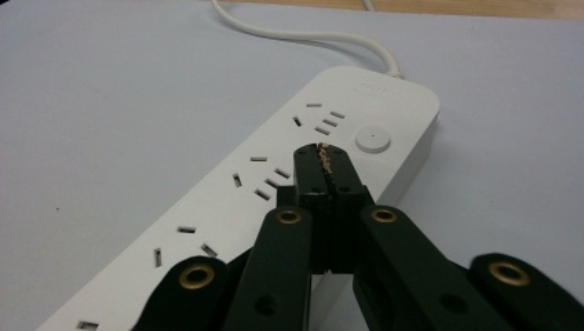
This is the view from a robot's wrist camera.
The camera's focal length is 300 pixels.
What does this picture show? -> A black gripper is held over a white power strip with a cable, lying on a pale surface.
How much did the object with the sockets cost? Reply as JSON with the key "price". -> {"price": "can't tell from the photo"}
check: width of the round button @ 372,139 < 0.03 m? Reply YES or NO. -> YES
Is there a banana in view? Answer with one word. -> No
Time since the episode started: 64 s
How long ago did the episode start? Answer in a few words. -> 64 seconds ago
